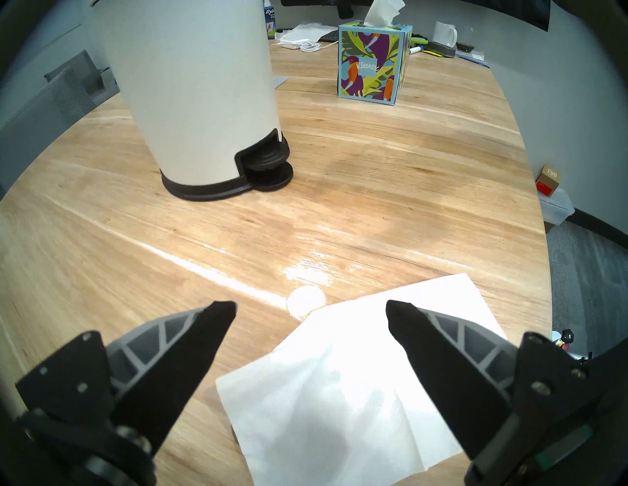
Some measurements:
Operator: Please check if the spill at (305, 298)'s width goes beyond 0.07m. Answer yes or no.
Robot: no
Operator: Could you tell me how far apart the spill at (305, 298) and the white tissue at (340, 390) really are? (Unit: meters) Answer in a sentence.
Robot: The direct distance between the spill at (305, 298) and the white tissue at (340, 390) works out to 0.075m.
